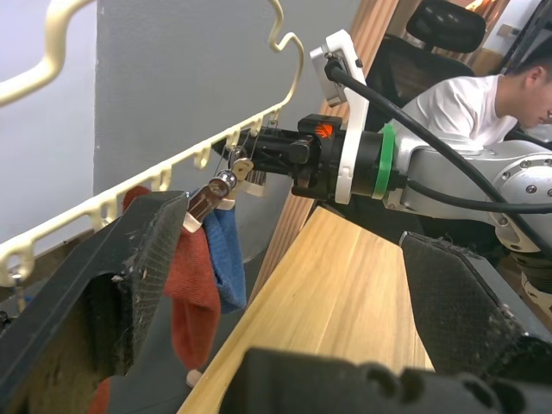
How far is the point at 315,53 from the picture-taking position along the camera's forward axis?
0.227 m

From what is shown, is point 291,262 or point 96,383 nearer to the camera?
point 96,383

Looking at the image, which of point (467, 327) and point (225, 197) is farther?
point (225, 197)

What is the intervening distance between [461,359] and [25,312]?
0.291ft

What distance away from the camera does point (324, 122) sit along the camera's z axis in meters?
0.249

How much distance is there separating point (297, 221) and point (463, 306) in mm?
550

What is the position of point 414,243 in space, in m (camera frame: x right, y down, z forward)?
(0.044, 0.011, 0.105)

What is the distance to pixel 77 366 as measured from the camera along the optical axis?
0.063 m

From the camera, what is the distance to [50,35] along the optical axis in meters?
0.143

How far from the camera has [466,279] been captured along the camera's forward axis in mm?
76

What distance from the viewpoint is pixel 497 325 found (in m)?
0.067

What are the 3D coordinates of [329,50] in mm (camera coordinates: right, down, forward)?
(36, -103, 219)

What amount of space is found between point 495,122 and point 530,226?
98.0 cm

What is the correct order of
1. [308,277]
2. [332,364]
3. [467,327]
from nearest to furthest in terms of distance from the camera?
[332,364] < [467,327] < [308,277]

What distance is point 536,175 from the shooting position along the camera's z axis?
0.685 feet

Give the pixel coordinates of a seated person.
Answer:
(470, 103)

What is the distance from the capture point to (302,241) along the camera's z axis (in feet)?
2.106
